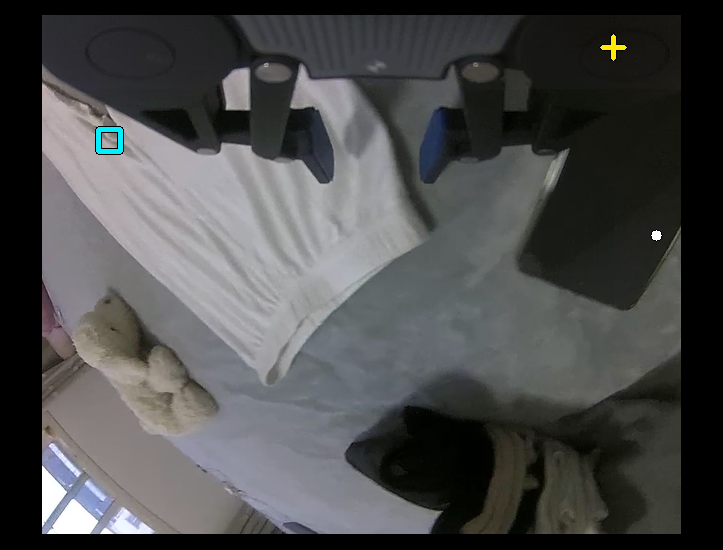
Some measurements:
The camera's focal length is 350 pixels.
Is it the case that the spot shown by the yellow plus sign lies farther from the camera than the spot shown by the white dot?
No
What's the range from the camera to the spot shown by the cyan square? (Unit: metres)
About 0.247 m.
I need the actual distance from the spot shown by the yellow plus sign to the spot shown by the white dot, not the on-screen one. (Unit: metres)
Estimated: 0.129 m.
